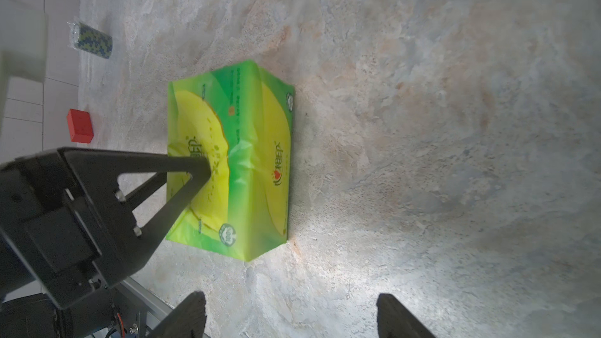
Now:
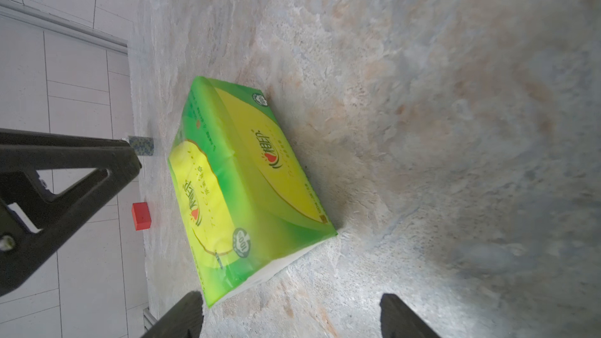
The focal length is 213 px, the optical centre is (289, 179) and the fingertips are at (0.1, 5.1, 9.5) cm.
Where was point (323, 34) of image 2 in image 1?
out of view
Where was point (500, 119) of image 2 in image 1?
[462, 111]
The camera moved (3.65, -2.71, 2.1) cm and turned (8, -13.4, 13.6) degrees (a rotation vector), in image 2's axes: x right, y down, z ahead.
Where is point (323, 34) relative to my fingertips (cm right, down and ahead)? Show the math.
In image 1: out of view, so can't triangulate
Estimated depth ≈ 15.6 cm
Right of the camera ≈ 2.5 cm
Down from the camera ≈ -9.9 cm
From the fingertips = (right, down, depth) - fingertips = (2.5, -9.9, 15.6) - (0.1, 5.1, 9.5) = (2.4, -15.0, 6.1) cm
Between the fingers? no
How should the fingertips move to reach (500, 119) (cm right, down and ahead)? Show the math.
In image 1: (462, 111)
Lens distortion: small
Corrected for the turn = (462, 111) rotated by (-8, 13.4, -13.6) degrees = (527, 78)
Shift in y = 78 - 119 = -41 px
Pixels from centre = 78 - 179 = -101 px
Depth = (focal length * move down - pixels from centre * move ahead) / shift = (213 * (-2.71) - (-101) * 2.1) / (-41) = (-577.23 - (-212.1)) / (-41) = -365.13 / (-41) = 8.9 cm
Right of the camera = (x - centre x) * depth / focal length = (500 - 289) * 8.9 / 213 = 8.8 cm
Down from the camera = (y - centre y) * depth / focal length = (119 - 179) * 8.9 / 213 = -2.5 cm
From the fingertips = (right, down, depth) - fingertips = (8.8, -2.5, 8.9) - (0.1, 5.1, 9.5) = (8.7, -7.6, -0.6) cm
Between the fingers? no
